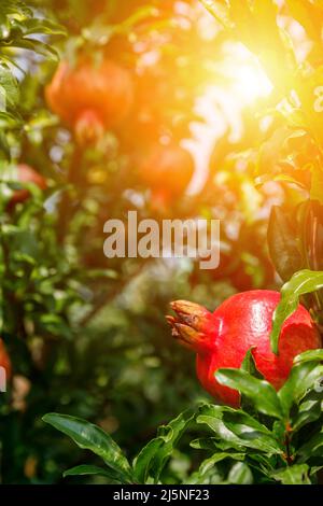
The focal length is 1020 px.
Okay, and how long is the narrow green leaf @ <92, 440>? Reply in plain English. It's about 0.058 metres long.
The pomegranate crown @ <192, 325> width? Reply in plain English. Just about 0.027 metres.
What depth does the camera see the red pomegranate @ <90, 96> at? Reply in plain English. Around 1.011 metres.
